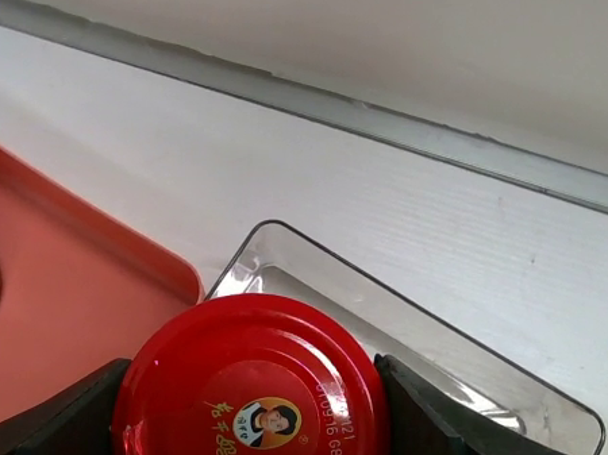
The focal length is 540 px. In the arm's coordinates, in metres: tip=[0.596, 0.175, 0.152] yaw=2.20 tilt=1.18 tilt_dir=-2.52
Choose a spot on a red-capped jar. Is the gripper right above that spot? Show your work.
Red-capped jar: pixel (251, 417)
Spot straight below the gripper: (255, 368)
Gap right in the image: about 0.000 m
Gap up in the image: about -0.016 m
Image right, in the arm's axes = (cos(yaw), sin(yaw)) = (cos(2.20), sin(2.20)) = (-0.589, 0.808)
Image up, in the arm's axes = (-sin(yaw), cos(yaw)) = (-0.808, -0.589)
Move = gap right * image right + gap up * image up = 0.000 * (-0.589, 0.808) + (-0.016) * (-0.808, -0.589) = (0.013, 0.009) m
Target = tip + move = (0.596, 0.175) + (0.013, 0.009) = (0.609, 0.184) m
Distance to move = sqrt(0.013^2 + 0.009^2) = 0.016 m
Lined up (within 0.02 m)? 0.016 < 0.02, so yes
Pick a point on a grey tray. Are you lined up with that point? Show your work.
Grey tray: pixel (279, 261)
Spot straight below the gripper: (255, 368)
Gap right in the image: about 0.010 m
Gap up in the image: about 0.075 m
Image right, in the arm's axes = (cos(yaw), sin(yaw)) = (cos(2.20), sin(2.20)) = (-0.589, 0.808)
Image up, in the arm's axes = (-sin(yaw), cos(yaw)) = (-0.808, -0.589)
Move = gap right * image right + gap up * image up = 0.010 * (-0.589, 0.808) + 0.075 * (-0.808, -0.589) = (-0.066, -0.036) m
Target = tip + move = (0.596, 0.175) + (-0.066, -0.036) = (0.530, 0.139) m
Distance to move = sqrt((-0.066)^2 + (-0.036)^2) = 0.075 m
Lined up (within 0.02 m)? 0.075 >= 0.02, so no
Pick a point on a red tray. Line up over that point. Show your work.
Red tray: pixel (89, 285)
Spot straight below the gripper: (255, 368)
Gap right in the image: about -0.086 m
Gap up in the image: about 0.062 m
Image right, in the arm's axes = (cos(yaw), sin(yaw)) = (cos(2.20), sin(2.20)) = (-0.589, 0.808)
Image up, in the arm's axes = (-sin(yaw), cos(yaw)) = (-0.808, -0.589)
Move = gap right * image right + gap up * image up = -0.086 * (-0.589, 0.808) + 0.062 * (-0.808, -0.589) = (0.001, -0.106) m
Target = tip + move = (0.596, 0.175) + (0.001, -0.106) = (0.597, 0.069) m
Distance to move = sqrt(0.001^2 + (-0.106)^2) = 0.106 m
Lined up before moving (within 0.02 m)? 0.106 >= 0.02, so no
